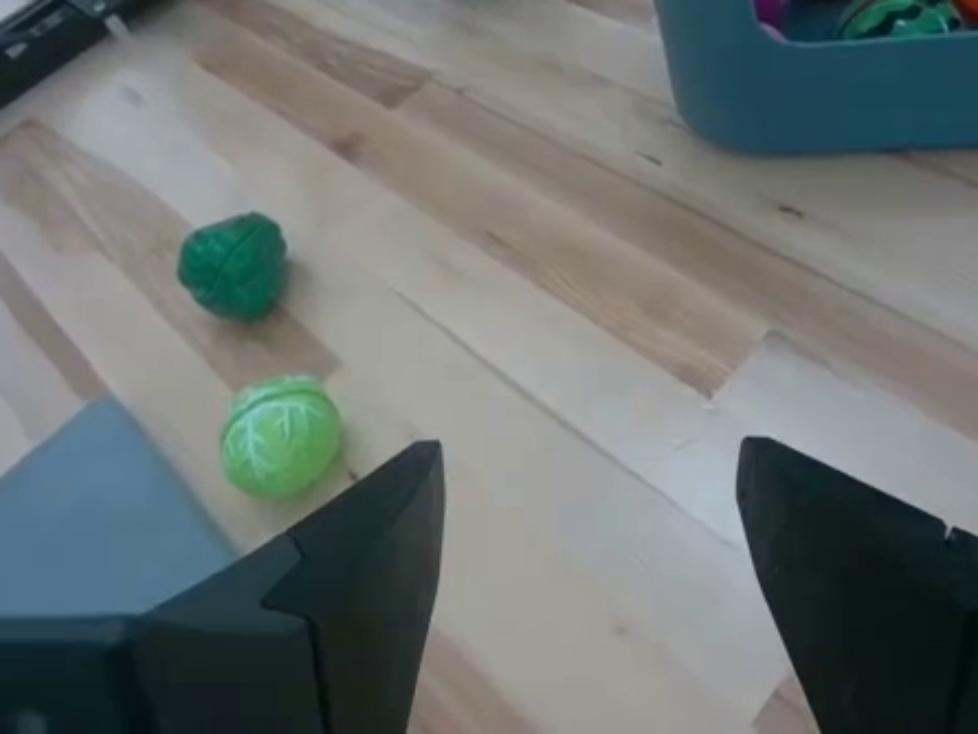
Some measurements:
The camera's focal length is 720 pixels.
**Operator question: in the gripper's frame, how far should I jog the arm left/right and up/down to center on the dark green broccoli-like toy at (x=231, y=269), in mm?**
Left: 152mm, down: 31mm

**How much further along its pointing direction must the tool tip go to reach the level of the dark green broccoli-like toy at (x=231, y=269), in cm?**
Roughly 23.5cm

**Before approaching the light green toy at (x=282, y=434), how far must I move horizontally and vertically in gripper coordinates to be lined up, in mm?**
Left: 107mm, down: 77mm

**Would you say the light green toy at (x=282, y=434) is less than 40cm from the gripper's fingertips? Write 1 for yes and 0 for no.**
1

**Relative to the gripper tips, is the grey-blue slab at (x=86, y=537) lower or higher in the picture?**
Lower

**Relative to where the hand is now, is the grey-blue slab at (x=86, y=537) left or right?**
Left

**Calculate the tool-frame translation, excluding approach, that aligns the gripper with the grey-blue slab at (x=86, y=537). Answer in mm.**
Left: 200mm, down: 130mm

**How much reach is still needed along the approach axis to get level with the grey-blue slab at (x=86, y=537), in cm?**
Roughly 16.0cm

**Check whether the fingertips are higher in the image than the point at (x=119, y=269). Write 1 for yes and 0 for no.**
0

